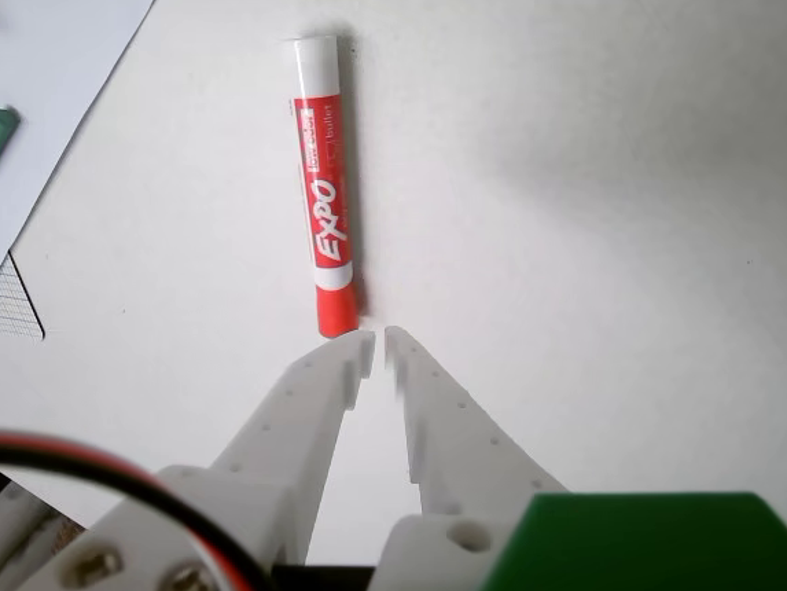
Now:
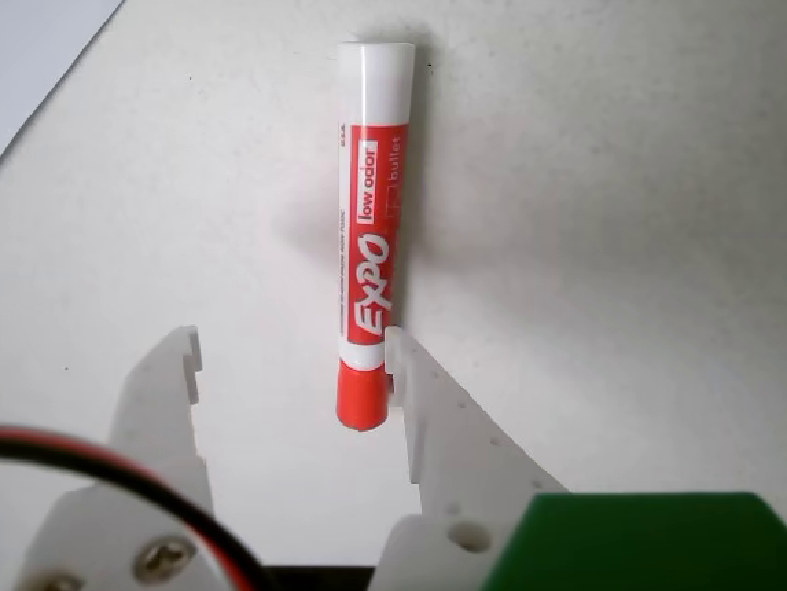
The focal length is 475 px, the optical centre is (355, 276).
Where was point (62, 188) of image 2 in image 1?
[111, 166]
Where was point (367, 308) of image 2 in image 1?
[325, 238]
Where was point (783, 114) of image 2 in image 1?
[628, 59]
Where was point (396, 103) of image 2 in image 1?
[325, 80]
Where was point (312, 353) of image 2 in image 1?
[300, 285]
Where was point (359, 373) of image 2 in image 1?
[330, 292]
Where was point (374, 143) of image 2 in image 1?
[311, 111]
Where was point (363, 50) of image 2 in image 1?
[296, 44]
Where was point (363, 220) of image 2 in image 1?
[312, 169]
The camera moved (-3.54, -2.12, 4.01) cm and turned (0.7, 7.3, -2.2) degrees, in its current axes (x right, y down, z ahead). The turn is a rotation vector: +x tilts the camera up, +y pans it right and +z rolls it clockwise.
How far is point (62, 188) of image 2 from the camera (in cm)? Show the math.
Match in image 1: (111, 166)
Lens distortion: small
Corrected for the turn = (111, 166) rotated by (-0.7, -7.3, 2.2) degrees = (34, 153)
Disparity in y = 153 − 188 = -35 px
Pixels from centre = 153 − 276 = -123 px
Depth = (focal length × move down − pixels from centre × move ahead) / disparity = (475 × (-2.12) − (-123) × 4.01) / (-35) = (-1007 − (-493.23)) / (-35) = -513.77 / (-35) = 14.7 cm
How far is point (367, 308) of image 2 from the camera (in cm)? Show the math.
Match in image 1: (325, 238)
Lens distortion: small
Corrected for the turn = (325, 238) rotated by (-0.7, -7.3, 2.2) degrees = (265, 241)
Disparity in x = 265 − 367 = -102 px
Pixels from centre = 265 − 355 = -90 px
Depth = (focal length × move right − pixels from centre × move ahead) / disparity = (475 × (-3.54) − (-90) × 4.01) / (-102) = (-1681.5 − (-360.9)) / (-102) = -1320.6 / (-102) = 12.9 cm
